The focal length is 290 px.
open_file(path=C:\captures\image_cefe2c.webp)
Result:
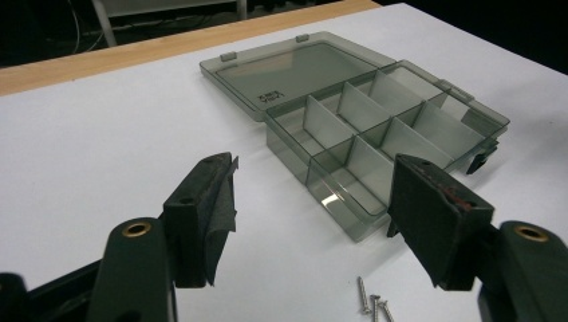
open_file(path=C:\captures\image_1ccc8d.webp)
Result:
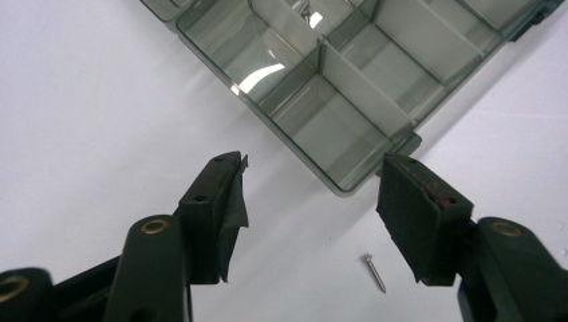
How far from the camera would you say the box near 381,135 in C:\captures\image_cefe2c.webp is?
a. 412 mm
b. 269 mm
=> b
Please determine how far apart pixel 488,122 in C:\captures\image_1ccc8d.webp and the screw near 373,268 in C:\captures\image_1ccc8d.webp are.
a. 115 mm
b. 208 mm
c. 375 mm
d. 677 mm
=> a
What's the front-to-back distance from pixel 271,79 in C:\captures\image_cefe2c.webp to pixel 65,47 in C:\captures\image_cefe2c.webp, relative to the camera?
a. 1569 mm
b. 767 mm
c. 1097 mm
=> c
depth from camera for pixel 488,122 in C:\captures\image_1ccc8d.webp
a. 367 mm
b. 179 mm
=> b
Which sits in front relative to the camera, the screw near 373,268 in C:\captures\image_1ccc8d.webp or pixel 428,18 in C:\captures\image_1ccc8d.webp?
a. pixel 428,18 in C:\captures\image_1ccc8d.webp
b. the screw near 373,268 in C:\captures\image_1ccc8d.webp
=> a
